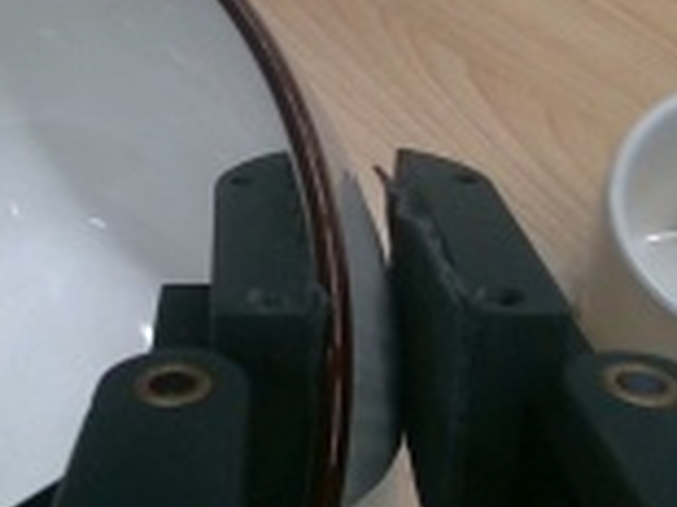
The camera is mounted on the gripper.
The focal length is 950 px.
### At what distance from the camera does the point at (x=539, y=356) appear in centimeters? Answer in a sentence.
The range from the camera to the point at (x=539, y=356) is 7.8 centimeters.

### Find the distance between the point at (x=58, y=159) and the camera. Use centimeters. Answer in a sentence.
The photo places the point at (x=58, y=159) at a depth of 13.3 centimeters.

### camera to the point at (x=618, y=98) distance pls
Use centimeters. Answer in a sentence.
The point at (x=618, y=98) lies at roughly 29.2 centimeters from the camera.

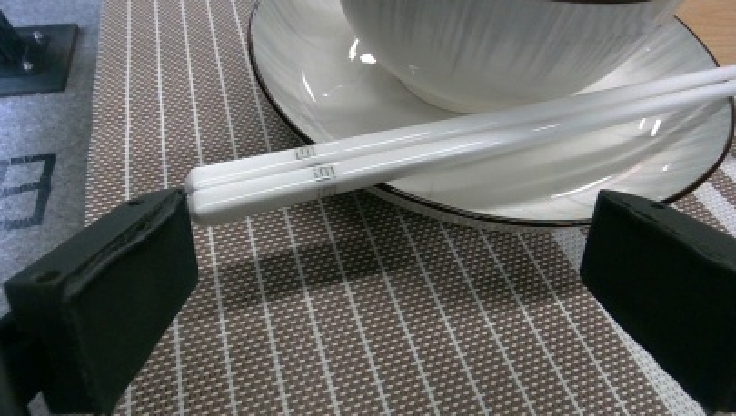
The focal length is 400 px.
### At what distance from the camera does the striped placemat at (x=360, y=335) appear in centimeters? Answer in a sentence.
The range from the camera to the striped placemat at (x=360, y=335) is 11.5 centimeters.

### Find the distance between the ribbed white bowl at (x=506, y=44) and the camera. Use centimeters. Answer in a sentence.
The photo places the ribbed white bowl at (x=506, y=44) at a depth of 9.8 centimeters.

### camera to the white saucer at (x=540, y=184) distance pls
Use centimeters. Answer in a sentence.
The white saucer at (x=540, y=184) lies at roughly 14.5 centimeters from the camera.

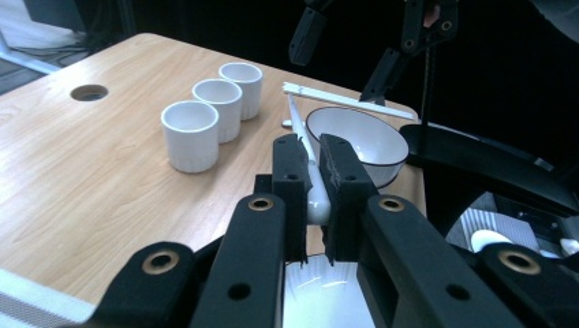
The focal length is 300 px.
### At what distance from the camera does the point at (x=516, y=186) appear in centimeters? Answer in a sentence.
The range from the camera to the point at (x=516, y=186) is 41.9 centimeters.

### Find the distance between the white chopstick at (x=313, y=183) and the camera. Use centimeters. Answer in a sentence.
The photo places the white chopstick at (x=313, y=183) at a depth of 10.0 centimeters.

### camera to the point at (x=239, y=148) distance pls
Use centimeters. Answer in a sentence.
The point at (x=239, y=148) lies at roughly 40.9 centimeters from the camera.

